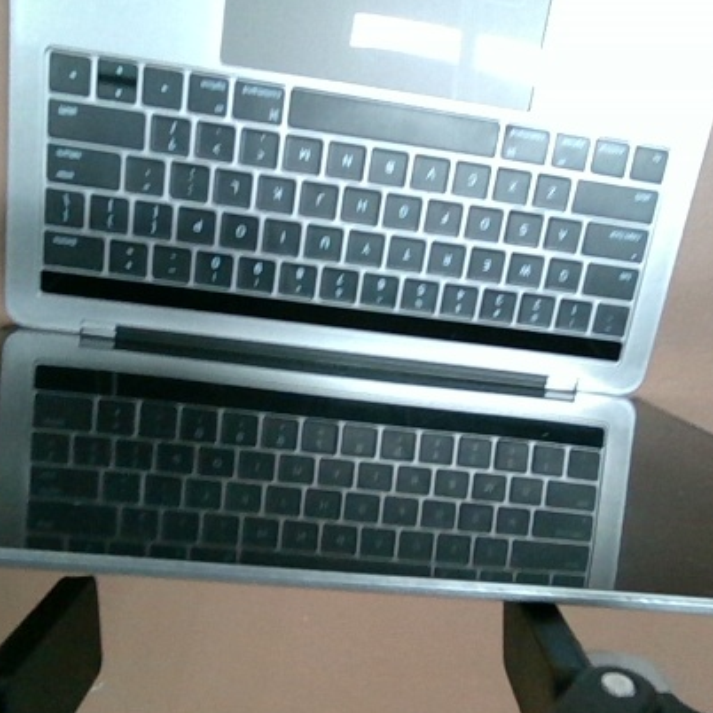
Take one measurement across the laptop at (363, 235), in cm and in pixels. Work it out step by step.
True size ≈ 30.3 cm
Edges: (8, 228), (678, 242)
Size in the image = √((678 − 8)² + (242 − 228)²) = 670 px
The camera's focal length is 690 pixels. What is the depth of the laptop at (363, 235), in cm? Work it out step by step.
Depth = focal length × true size ÷ size in the image = 690 × 30.3 ÷ 670 = 31.2 cm
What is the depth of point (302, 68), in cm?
28.7
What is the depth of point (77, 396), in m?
0.243
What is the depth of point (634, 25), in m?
0.293
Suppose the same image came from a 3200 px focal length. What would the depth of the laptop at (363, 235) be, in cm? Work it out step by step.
Depth = focal length × true size ÷ size in the image = 3200 × 30.3 ÷ 670 = 144.7 cm
